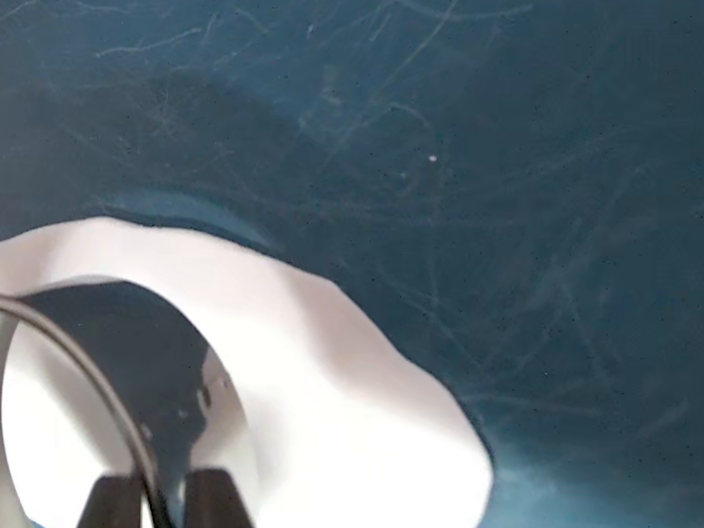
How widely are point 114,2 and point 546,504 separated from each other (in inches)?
5.45

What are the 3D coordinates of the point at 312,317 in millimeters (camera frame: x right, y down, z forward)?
(-10, 10, 155)

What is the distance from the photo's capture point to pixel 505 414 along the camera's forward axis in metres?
0.152

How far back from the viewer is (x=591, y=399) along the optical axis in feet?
0.489

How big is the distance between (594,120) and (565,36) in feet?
0.052

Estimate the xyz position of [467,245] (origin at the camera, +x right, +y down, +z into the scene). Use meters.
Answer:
(0.021, -0.005, 0.149)

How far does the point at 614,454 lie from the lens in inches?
5.89

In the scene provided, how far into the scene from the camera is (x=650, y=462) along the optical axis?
149 mm

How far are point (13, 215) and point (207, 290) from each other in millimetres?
62

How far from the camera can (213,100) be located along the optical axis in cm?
15.3

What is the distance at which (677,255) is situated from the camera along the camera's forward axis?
0.142 meters

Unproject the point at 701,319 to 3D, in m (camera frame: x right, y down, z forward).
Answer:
(0.058, 0.007, 0.143)

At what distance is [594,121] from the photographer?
14.1 cm

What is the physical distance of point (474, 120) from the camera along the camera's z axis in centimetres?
14.4

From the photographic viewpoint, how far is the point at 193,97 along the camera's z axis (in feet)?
0.506

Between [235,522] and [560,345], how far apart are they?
8.0cm
